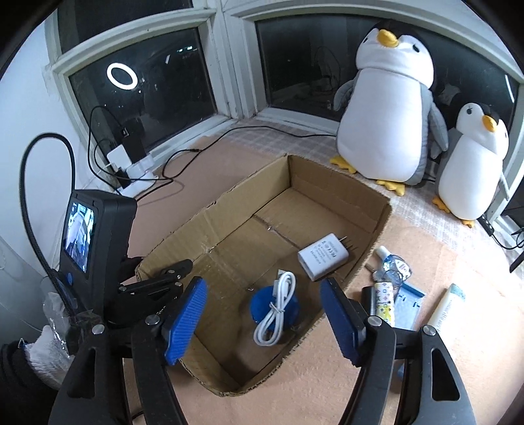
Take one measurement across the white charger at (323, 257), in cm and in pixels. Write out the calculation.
True size: about 3.8 cm
Opposite edges: (314, 242), (332, 271)
Size in pixels = sqrt((332 - 314)^2 + (271 - 242)^2) = 34 px
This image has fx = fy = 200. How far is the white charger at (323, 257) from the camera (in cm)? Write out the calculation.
Distance = focal length * true size / size in pixels = 200 * 3.8 / 34 = 22.4 cm
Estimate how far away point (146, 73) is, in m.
0.327
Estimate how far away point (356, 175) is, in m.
0.334
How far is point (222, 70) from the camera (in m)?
0.437
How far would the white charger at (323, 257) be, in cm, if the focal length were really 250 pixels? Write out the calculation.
Distance = focal length * true size / size in pixels = 250 * 3.8 / 34 = 27.9 cm
